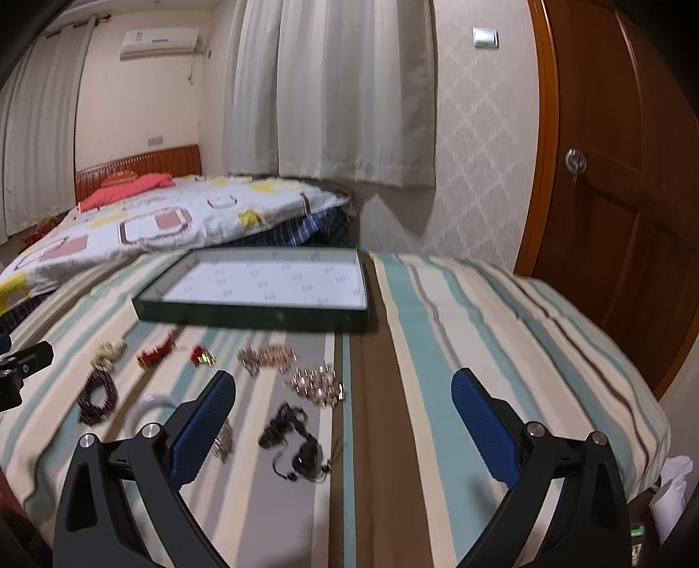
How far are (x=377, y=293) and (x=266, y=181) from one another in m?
1.08

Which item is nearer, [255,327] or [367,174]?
[255,327]

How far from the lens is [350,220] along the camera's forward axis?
1.16 meters

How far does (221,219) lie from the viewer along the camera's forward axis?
0.81m

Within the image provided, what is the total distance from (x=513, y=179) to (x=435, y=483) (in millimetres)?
829

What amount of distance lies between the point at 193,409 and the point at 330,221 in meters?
1.04

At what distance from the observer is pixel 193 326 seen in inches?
12.28

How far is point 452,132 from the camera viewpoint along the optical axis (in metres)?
0.70

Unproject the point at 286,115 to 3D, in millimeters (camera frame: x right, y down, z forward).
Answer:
(-267, -904, 1066)

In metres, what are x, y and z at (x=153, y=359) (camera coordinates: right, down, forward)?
(-0.211, 0.068, 0.242)

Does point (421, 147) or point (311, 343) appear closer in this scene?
point (311, 343)

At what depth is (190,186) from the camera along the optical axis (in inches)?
57.15

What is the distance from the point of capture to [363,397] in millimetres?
234

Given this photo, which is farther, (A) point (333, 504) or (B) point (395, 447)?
(B) point (395, 447)

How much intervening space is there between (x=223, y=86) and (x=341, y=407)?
2621 millimetres

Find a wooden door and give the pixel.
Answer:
(612, 197)

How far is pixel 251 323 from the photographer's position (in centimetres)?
30.8

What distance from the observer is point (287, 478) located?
6.35 inches
